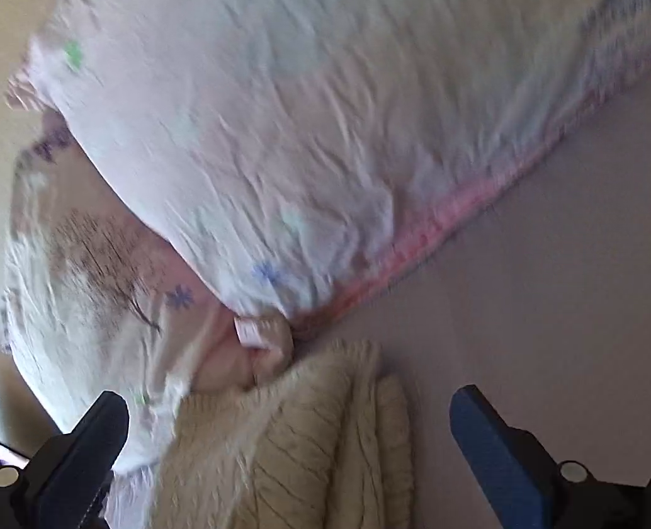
which farther the spot at pixel (594, 228) vs the spot at pixel (398, 178)	spot at pixel (398, 178)
the spot at pixel (429, 421) z distance from camera (centimeters)	16.9
lens-to-spot at pixel (520, 400) distance (centimeters)	13.6
